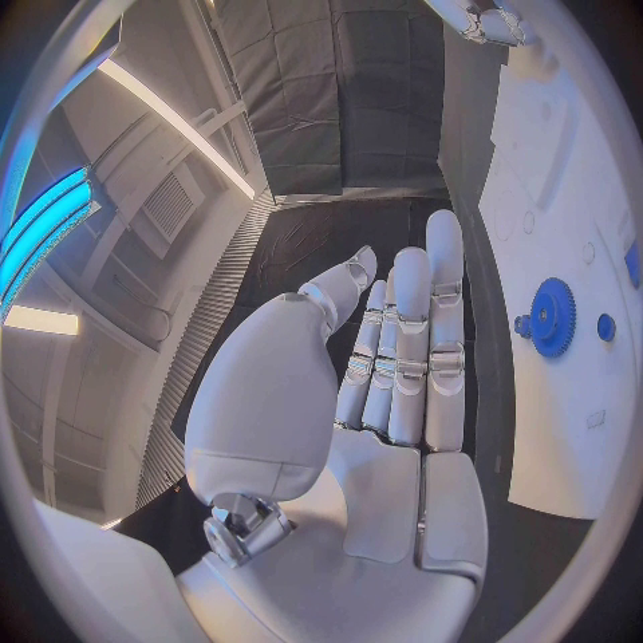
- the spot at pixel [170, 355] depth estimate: 1.24 m
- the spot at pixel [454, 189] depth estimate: 0.38 m
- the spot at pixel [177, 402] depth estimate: 1.03 m
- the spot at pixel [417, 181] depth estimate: 1.01 m
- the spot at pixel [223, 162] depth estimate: 1.25 m
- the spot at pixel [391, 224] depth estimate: 1.04 m
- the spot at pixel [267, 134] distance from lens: 0.85 m
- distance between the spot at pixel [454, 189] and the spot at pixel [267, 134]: 1.04 m
